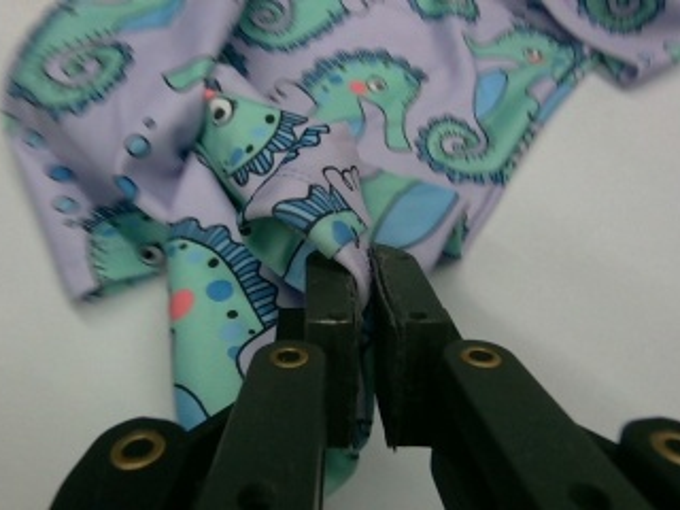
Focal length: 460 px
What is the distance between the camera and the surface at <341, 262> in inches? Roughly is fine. 4 inches
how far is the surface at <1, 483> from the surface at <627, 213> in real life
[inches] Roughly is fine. 9 inches
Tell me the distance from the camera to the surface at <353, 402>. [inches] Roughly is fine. 3 inches
